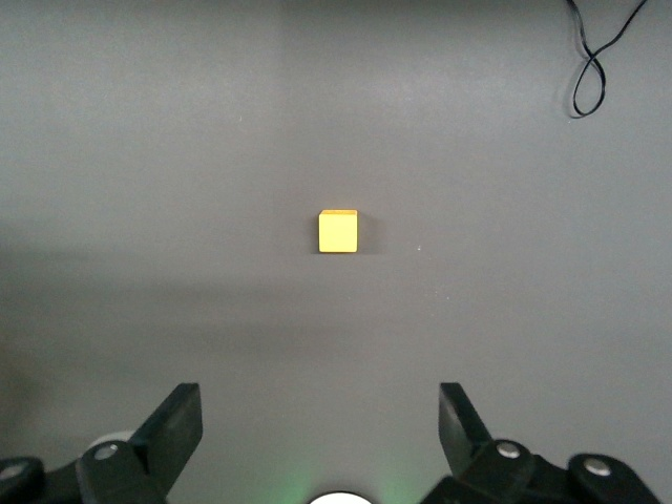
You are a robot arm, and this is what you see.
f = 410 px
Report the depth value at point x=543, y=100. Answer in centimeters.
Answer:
Approximately 53.2 cm.
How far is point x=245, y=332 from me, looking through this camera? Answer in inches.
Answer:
Approximately 24.8 in.
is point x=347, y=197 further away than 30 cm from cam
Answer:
Yes.
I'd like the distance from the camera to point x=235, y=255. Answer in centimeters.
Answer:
Approximately 60.2 cm.
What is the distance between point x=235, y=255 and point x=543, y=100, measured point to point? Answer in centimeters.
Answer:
Approximately 47.5 cm.
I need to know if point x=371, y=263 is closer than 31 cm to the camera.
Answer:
No.
